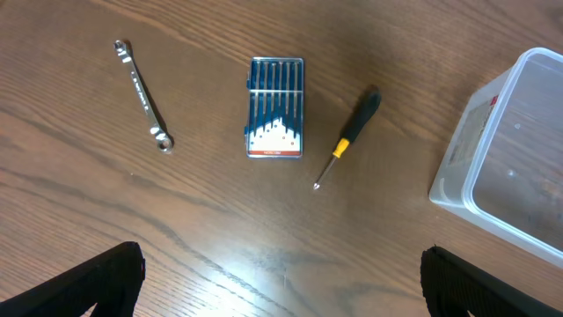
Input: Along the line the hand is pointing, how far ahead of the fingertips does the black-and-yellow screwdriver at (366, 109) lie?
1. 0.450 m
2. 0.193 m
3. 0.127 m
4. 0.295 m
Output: 4.
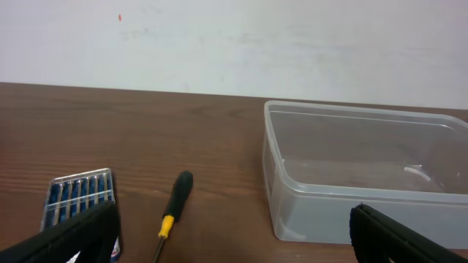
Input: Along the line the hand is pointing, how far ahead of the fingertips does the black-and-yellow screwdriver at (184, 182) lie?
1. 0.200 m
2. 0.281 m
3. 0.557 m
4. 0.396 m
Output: 1.
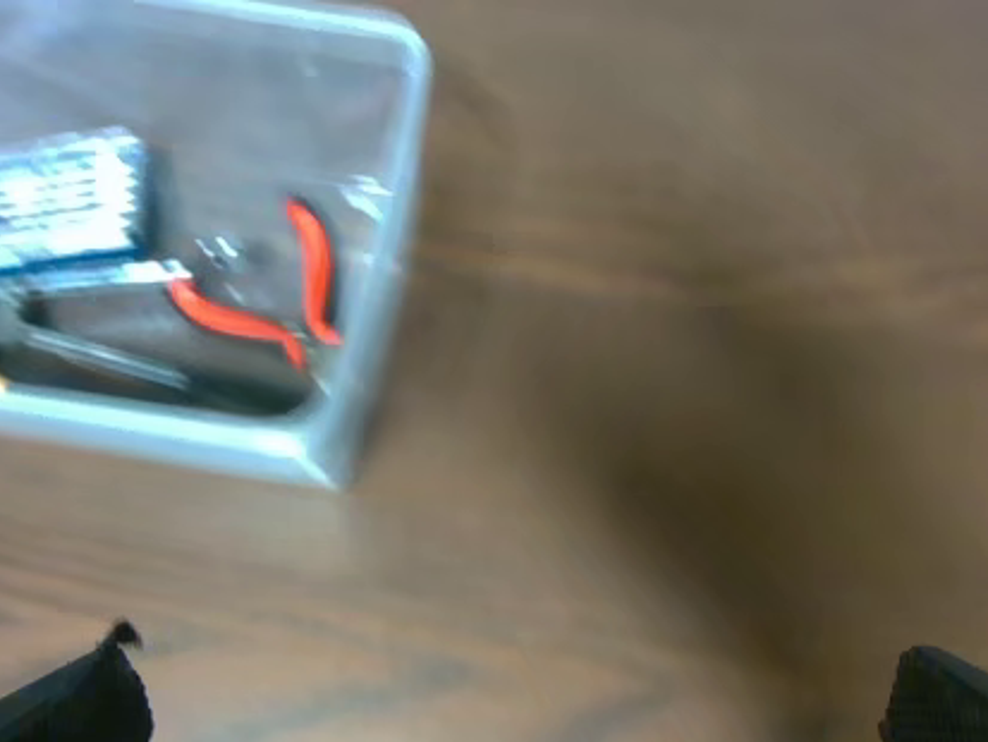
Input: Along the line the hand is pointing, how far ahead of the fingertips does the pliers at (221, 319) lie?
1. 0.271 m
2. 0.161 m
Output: 1.
